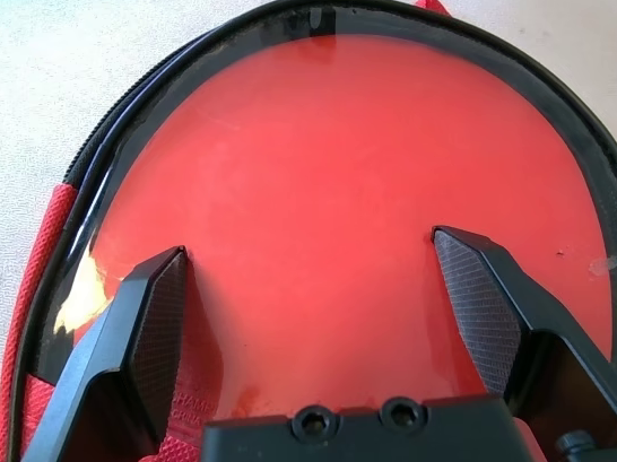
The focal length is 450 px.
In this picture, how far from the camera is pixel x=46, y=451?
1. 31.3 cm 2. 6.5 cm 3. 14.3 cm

2. 6.5 cm

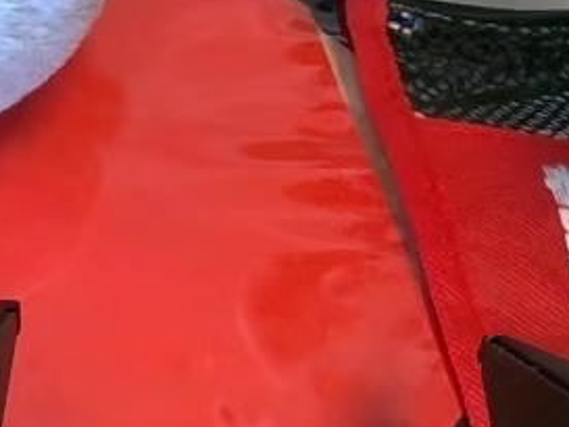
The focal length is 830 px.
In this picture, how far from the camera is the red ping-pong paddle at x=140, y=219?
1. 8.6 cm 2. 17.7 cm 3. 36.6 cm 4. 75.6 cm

2. 17.7 cm

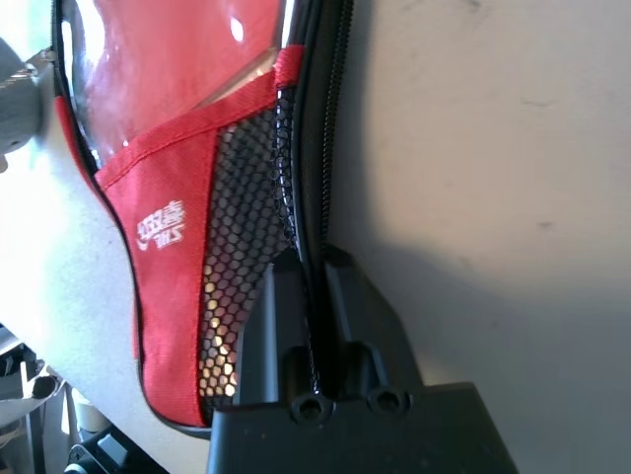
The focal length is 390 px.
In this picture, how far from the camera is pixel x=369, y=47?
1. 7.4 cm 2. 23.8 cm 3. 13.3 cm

3. 13.3 cm

